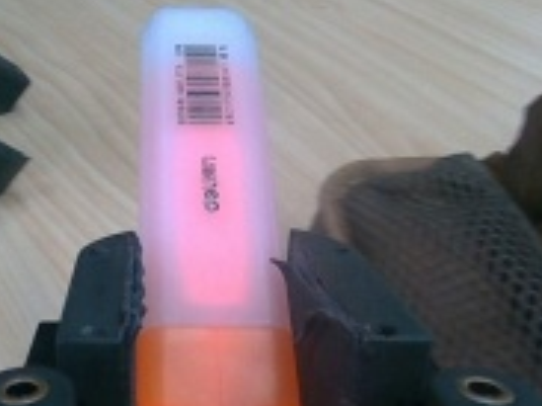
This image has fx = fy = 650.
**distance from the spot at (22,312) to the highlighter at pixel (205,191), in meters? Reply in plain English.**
The spot at (22,312) and the highlighter at pixel (205,191) are 0.153 meters apart.

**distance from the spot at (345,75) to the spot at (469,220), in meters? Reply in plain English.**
The spot at (345,75) and the spot at (469,220) are 0.181 meters apart.

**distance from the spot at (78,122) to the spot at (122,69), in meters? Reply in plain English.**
The spot at (78,122) and the spot at (122,69) are 0.057 meters apart.

